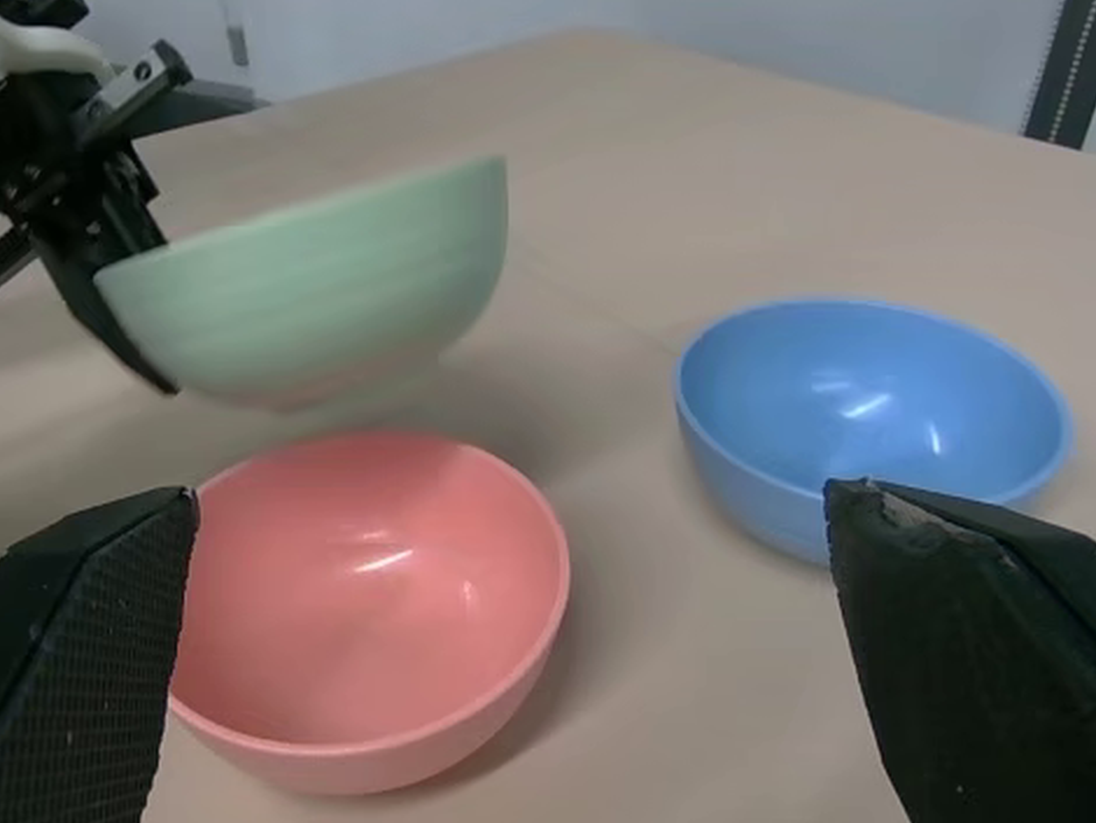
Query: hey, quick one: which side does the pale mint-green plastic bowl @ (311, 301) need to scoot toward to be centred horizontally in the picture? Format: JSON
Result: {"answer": "right"}
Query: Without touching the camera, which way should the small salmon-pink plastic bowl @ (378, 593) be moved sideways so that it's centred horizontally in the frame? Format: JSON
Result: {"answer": "right"}
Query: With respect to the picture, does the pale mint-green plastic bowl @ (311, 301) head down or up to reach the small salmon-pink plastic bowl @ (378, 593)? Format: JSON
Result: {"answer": "down"}
